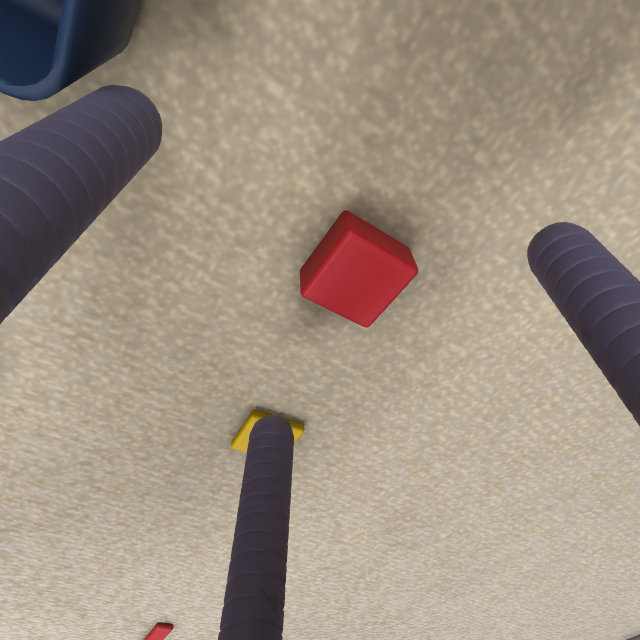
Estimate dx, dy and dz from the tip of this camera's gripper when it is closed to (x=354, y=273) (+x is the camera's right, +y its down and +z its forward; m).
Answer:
(0.011, -0.005, 0.021)

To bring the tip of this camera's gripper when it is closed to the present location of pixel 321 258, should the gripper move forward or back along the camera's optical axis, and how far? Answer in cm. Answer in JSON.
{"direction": "forward", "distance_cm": 2.2}

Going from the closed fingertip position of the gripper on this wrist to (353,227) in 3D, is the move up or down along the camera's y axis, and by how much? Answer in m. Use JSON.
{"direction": "up", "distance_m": 0.020}

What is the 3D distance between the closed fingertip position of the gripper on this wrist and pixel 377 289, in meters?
0.033

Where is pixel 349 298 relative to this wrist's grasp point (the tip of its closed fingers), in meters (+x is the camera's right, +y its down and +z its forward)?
(0.010, 0.003, 0.028)

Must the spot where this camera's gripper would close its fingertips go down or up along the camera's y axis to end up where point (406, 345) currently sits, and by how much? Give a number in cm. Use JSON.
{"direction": "down", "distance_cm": 2.3}

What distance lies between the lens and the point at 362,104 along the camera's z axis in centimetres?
14.4

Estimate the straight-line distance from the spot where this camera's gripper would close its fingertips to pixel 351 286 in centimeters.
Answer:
2.7

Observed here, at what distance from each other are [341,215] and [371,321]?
42 mm

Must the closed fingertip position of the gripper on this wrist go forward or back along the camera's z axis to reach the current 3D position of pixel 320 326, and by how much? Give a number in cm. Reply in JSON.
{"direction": "forward", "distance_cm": 5.9}

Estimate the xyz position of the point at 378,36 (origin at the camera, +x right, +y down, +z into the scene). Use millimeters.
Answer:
(17, -82, 132)

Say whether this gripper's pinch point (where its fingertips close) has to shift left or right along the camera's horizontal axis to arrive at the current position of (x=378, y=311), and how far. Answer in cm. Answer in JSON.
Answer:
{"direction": "right", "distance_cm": 2.1}

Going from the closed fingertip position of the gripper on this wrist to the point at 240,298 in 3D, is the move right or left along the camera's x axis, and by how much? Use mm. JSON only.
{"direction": "left", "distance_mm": 34}

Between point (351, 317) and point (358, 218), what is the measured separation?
37 millimetres

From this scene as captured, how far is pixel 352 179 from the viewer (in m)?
0.159

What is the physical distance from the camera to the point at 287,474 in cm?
15.5

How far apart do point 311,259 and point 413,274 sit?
0.125ft

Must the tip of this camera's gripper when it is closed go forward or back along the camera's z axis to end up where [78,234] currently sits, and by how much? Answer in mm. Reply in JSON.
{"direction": "back", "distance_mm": 69}

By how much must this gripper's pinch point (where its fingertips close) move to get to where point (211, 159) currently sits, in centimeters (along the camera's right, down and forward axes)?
(-3.7, -4.2, 1.1)

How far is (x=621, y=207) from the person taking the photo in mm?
172
